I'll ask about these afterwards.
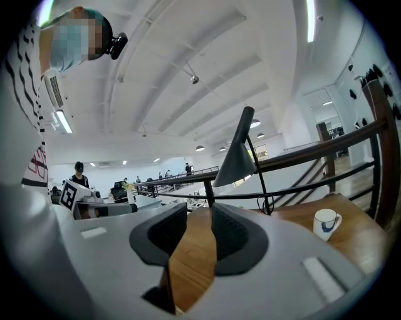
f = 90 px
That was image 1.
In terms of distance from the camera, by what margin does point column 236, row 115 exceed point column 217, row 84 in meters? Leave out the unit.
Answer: 2.03
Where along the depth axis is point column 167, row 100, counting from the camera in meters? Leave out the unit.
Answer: 3.44
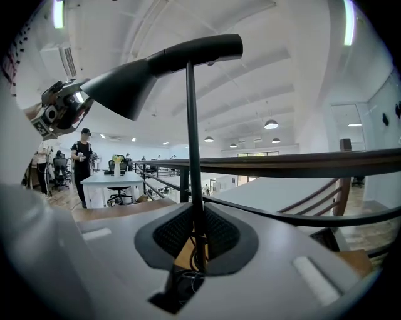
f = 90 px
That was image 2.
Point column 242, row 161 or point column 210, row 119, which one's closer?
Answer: point column 242, row 161
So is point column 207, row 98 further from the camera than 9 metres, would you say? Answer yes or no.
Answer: no
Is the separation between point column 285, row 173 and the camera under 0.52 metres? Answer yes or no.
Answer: yes
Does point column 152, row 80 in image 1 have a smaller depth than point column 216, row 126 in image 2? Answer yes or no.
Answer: yes
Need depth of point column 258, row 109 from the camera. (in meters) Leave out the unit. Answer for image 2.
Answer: 4.01
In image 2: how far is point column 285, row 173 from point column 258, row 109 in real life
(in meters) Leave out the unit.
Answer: 5.28
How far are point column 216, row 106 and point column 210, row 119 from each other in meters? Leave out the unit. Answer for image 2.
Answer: 1.14
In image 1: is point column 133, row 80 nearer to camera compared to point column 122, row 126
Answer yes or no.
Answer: yes
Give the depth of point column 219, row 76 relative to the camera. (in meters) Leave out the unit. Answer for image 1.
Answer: 2.75
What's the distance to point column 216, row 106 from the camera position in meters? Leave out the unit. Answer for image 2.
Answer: 4.59
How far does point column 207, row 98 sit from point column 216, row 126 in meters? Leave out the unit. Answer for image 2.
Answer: 2.35
